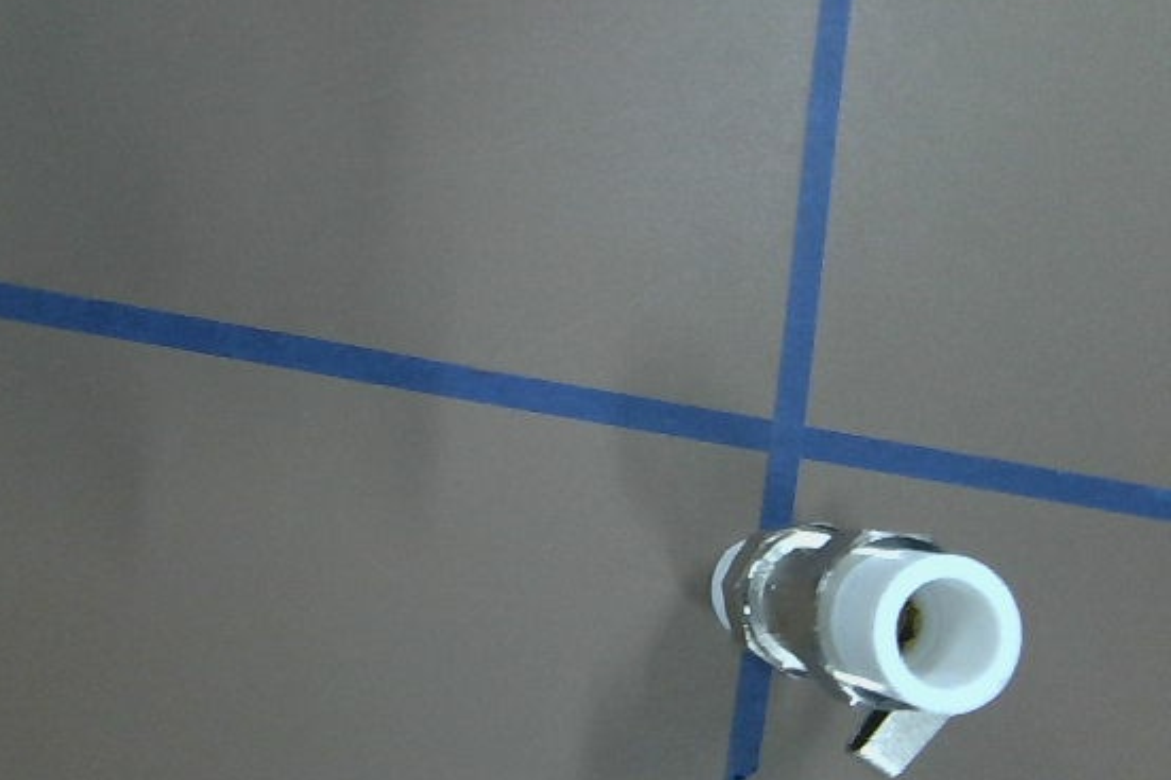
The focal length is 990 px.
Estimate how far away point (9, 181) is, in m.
0.281
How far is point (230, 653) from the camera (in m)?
0.281
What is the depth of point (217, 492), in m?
0.283
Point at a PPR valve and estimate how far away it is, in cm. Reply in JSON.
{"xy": [885, 617], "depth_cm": 20.7}
